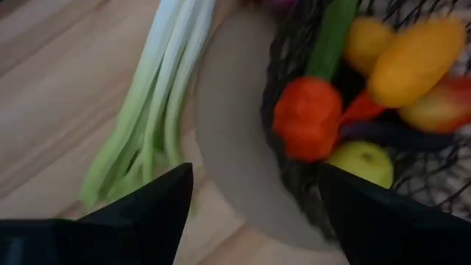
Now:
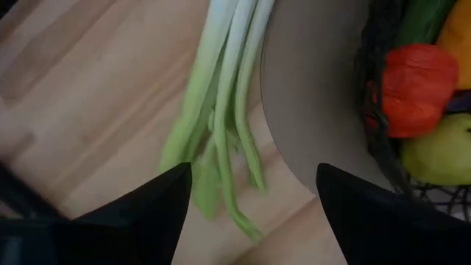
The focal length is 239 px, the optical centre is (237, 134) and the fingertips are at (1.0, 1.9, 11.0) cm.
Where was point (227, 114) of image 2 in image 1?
[157, 136]
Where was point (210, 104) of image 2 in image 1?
[142, 126]
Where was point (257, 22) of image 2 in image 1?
[187, 58]
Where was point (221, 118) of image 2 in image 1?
[150, 138]
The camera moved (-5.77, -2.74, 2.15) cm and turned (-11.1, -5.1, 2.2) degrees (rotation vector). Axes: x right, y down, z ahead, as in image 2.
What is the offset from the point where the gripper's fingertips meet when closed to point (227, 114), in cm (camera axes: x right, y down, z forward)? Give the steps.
In image 1: (157, 136)
Lens distortion: small
Without the rotation = (157, 136) rotated by (11.1, 5.1, -2.2) degrees = (178, 92)
Parallax in x = 178 − 227 = -49 px
Pixels from centre = 178 − 237 = -59 px
Depth = (focal length × move right − pixels from centre × move ahead) ÷ parallax = (239 × (-5.77) − (-59) × 2.15) ÷ (-49) = (-1379.03 − (-126.85)) ÷ (-49) = -1252.18 ÷ (-49) = 25.6 cm
Right of the camera = (x − centre x) × depth ÷ focal length = (227 − 237) × 25.6 ÷ 239 = -1.1 cm
Down from the camera = (y − centre y) × depth ÷ focal length = (114 − 134) × 25.6 ÷ 239 = -2.1 cm
Offset = (right, down, depth) − fingertips = (-1.1, -2.1, 25.6) − (1.0, 1.9, 11.0) = (-2.1, -4.0, 14.6) cm
Between the fingers? no
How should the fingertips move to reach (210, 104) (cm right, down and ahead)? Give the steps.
In image 1: (142, 126)
Lens distortion: small
Without the rotation = (142, 126) rotated by (11.1, 5.1, -2.2) degrees = (163, 83)
Parallax in x = 163 − 210 = -47 px
Pixels from centre = 163 − 237 = -74 px
Depth = (focal length × move right − pixels from centre × move ahead) ÷ parallax = (239 × (-5.77) − (-74) × 2.15) ÷ (-47) = (-1379.03 − (-159.1)) ÷ (-47) = -1219.93 ÷ (-47) = 26.0 cm
Right of the camera = (x − centre x) × depth ÷ focal length = (210 − 237) × 26.0 ÷ 239 = -2.9 cm
Down from the camera = (y − centre y) × depth ÷ focal length = (104 − 134) × 26.0 ÷ 239 = -3.3 cm
Offset = (right, down, depth) − fingertips = (-2.9, -3.3, 26.0) − (1.0, 1.9, 11.0) = (-3.9, -5.2, 15.0) cm
Between the fingers? no
